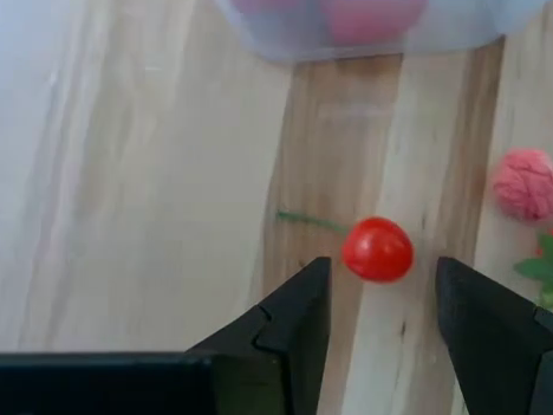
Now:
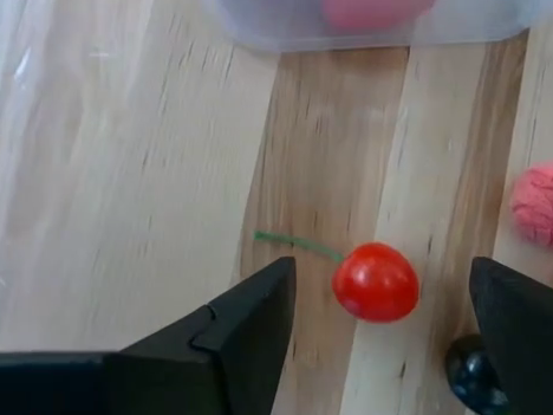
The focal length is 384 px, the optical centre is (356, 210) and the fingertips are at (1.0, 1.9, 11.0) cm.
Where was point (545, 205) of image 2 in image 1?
[519, 182]
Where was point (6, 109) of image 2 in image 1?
[73, 118]
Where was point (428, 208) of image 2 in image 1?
[421, 190]
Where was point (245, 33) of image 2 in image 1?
[266, 48]
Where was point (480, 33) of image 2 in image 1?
[463, 41]
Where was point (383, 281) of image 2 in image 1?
[384, 249]
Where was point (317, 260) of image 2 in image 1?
[327, 234]
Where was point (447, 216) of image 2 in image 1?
[438, 196]
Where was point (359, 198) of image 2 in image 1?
[362, 182]
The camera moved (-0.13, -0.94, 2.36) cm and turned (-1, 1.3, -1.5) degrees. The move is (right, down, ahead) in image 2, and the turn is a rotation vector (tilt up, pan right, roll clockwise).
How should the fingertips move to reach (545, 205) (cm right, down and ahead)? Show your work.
Same point in image 1: (519, 182)
Lens distortion: small
Corrected for the turn = (519, 182) rotated by (1, -1.3, 1.5) degrees = (510, 180)
Disparity in x = 510 - 545 = -35 px
Pixels from centre = 510 - 356 = 154 px
Depth = (focal length · move right - pixels from centre · move ahead) / disparity = (384 · (-0.13) - 154 · 2.36) / (-35) = (-49.92 - 363.44) / (-35) = -413.36 / (-35) = 11.8 cm
Right of the camera = (x - centre x) · depth / focal length = (545 - 356) · 11.8 / 384 = 5.8 cm
Down from the camera = (y - centre y) · depth / focal length = (205 - 210) · 11.8 / 384 = -0.2 cm
Offset = (right, down, depth) - fingertips = (5.8, -0.2, 11.8) - (1.0, 1.9, 11.0) = (4.8, -2.1, 0.8) cm
Would closing now pinch that exact spot? no
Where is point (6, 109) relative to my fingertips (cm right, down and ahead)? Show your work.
Same point in image 1: (73, 118)
Lens distortion: small
Corrected for the turn = (73, 118) rotated by (1, -1.3, 1.5) degrees = (61, 102)
Disparity in x = 61 - 6 = 55 px
Pixels from centre = 61 - 356 = -295 px
Depth = (focal length · move right - pixels from centre · move ahead) / disparity = (384 · (-0.13) - (-295) · 2.36) / 55 = (-49.92 - (-696.2)) / 55 = 646.28 / 55 = 11.8 cm
Right of the camera = (x - centre x) · depth / focal length = (6 - 356) · 11.8 / 384 = -10.8 cm
Down from the camera = (y - centre y) · depth / focal length = (109 - 210) · 11.8 / 384 = -3.1 cm
Offset = (right, down, depth) - fingertips = (-10.8, -3.1, 11.8) - (1.0, 1.9, 11.0) = (-11.8, -5.0, 0.8) cm
Would closing now pinch that exact spot? no
